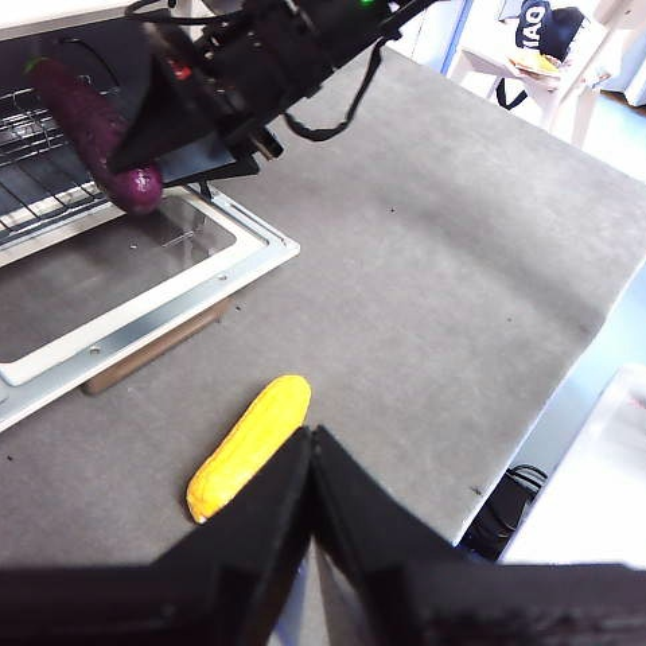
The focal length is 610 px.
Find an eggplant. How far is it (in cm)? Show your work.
Position in the image: (82, 113)
Endpoints: (74, 148), (121, 115)
Size in pixels = sqrt((121 - 74)^2 + (148 - 115)^2) = 57 px
Physical size ≈ 4.1 cm
Distance = focal length * physical size / size in pixels = 610 * 4.1 / 57 = 43.9 cm
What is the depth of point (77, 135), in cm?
43.4
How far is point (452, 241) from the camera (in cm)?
67.3
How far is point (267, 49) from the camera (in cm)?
35.7
